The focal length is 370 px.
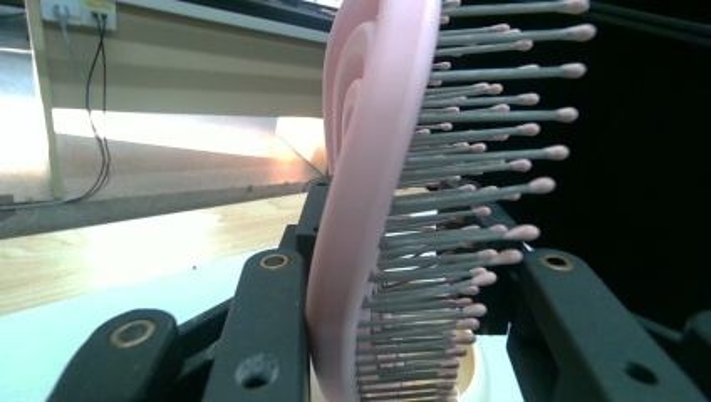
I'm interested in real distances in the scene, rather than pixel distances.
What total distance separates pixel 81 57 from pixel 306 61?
2.614ft

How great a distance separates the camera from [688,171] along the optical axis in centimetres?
84.2

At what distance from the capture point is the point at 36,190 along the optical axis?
1278 mm

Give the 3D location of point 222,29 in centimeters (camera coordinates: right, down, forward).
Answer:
(-47.8, -61.6, 129.6)

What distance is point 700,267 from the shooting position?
0.85m

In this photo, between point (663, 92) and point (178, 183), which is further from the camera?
point (178, 183)

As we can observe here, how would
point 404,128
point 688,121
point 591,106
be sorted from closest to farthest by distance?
point 404,128 → point 688,121 → point 591,106

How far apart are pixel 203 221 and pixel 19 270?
5.68 inches

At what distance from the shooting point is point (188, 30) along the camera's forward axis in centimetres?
123.5

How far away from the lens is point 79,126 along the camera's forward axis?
1.25 m

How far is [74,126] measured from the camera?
4.072ft

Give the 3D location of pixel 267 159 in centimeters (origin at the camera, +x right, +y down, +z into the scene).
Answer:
(-46.5, -21.7, 192.4)

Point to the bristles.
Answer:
(470,191)

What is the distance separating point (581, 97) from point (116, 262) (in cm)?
107.3

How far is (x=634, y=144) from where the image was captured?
2.946 feet

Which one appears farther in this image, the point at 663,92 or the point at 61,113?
the point at 61,113

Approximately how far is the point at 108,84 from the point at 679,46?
158.5 centimetres

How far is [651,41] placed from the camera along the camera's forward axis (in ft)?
2.80
